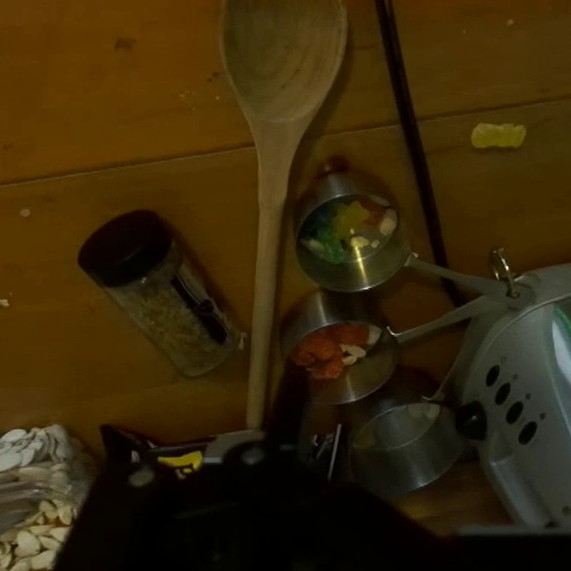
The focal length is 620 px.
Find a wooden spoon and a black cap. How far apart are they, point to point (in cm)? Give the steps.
Wooden spoon: at (283, 35), depth ≈ 27.2 cm
Black cap: at (129, 243), depth ≈ 29.7 cm
Difference in the image plane ≈ 11.7 cm
Depth difference = 29.7 - 27.2 = 2.5 cm
Distance = sqrt(difference in the image plane^2 + depth difference^2) = sqrt(11.7^2 + 2.5^2) = 12.0 cm
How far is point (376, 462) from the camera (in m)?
0.435
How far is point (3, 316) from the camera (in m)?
0.346
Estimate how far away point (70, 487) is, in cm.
39.2
